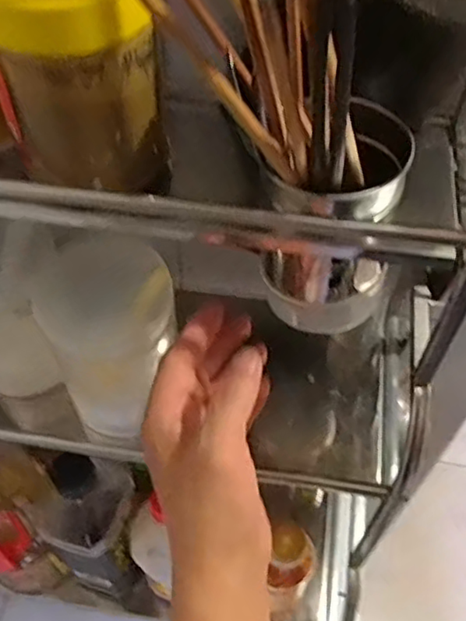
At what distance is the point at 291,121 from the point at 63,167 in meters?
0.115

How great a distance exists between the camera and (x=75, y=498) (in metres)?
0.510

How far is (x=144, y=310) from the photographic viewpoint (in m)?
0.380

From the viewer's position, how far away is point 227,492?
0.991 feet

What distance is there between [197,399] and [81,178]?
139 millimetres

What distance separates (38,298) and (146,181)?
4.19 inches

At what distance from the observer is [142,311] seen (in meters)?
0.380

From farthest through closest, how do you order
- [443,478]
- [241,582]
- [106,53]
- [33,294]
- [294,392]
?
[443,478] → [294,392] → [33,294] → [241,582] → [106,53]

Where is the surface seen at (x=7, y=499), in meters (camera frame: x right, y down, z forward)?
(-0.199, 0.166, 0.536)

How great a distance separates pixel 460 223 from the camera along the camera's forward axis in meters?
0.319

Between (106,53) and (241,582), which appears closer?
(106,53)

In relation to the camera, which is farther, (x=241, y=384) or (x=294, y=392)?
(x=294, y=392)

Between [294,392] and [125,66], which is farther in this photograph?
[294,392]

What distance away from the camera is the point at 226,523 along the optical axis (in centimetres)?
29.9

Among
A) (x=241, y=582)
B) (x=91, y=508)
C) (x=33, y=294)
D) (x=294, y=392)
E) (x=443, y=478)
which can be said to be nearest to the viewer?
(x=241, y=582)

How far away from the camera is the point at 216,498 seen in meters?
0.299

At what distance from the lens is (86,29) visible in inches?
9.80

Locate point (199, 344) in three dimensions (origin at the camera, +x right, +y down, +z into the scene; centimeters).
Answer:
(-2.0, 2.0, 35.9)

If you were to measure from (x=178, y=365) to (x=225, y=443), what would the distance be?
0.064 meters

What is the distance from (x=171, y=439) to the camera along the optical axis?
12.65 inches

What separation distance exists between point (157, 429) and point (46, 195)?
13.3 centimetres

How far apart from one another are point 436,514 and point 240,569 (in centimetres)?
133.9

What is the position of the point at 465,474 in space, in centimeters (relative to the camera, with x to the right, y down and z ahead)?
(56.6, 39.9, 150.3)
